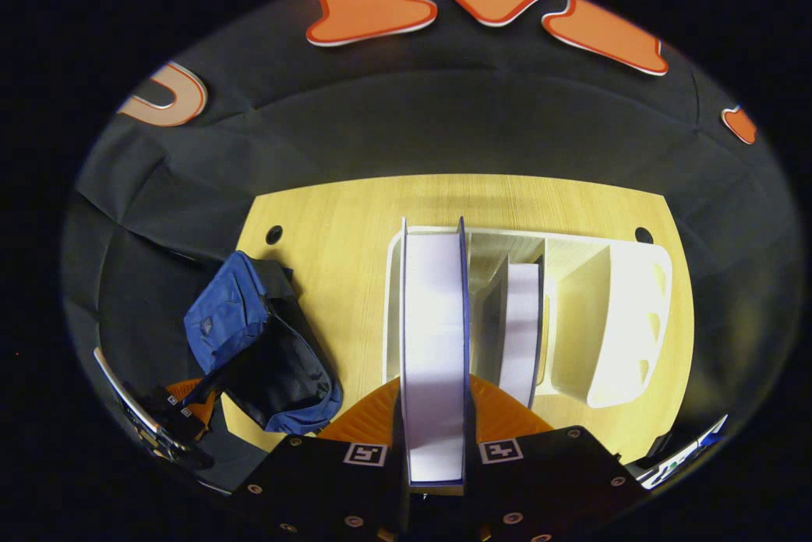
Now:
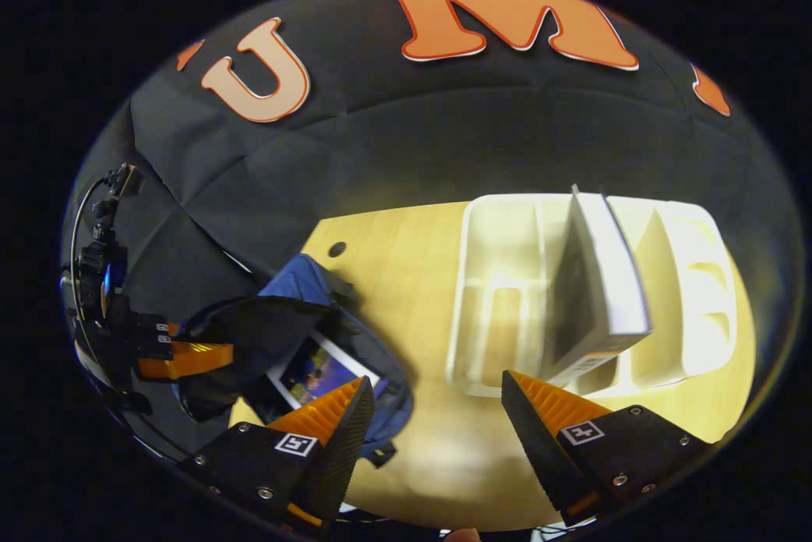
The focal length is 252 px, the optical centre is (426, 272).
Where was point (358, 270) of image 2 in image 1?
[296, 256]
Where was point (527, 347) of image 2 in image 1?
hidden
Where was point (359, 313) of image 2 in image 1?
[299, 306]
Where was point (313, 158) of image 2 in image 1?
[233, 149]
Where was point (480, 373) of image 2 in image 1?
hidden
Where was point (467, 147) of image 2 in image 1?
[401, 130]
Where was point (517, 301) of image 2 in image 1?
hidden
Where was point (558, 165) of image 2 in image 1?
[513, 151]
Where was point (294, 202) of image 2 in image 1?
[226, 188]
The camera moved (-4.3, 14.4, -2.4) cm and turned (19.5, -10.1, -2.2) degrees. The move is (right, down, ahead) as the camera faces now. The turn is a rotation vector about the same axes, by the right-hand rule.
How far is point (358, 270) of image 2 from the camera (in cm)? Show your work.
Same point in image 1: (296, 256)
Lens distortion: too large to triangulate
Depth by eye ≈ 54.6 cm
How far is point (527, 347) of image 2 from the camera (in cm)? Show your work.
Same point in image 1: hidden, so can't triangulate
Depth by eye ≈ 33.8 cm
